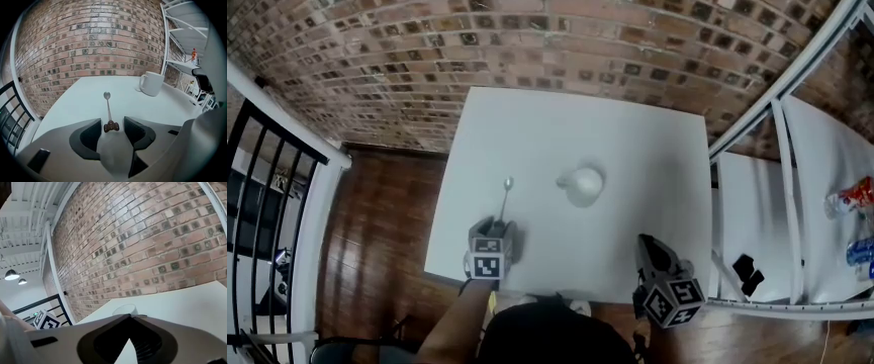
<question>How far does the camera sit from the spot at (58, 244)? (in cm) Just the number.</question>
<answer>154.3</answer>
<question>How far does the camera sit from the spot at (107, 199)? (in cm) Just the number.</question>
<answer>60.0</answer>
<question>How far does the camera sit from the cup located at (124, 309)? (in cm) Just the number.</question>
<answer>28.8</answer>
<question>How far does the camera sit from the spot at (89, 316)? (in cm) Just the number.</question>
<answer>55.9</answer>
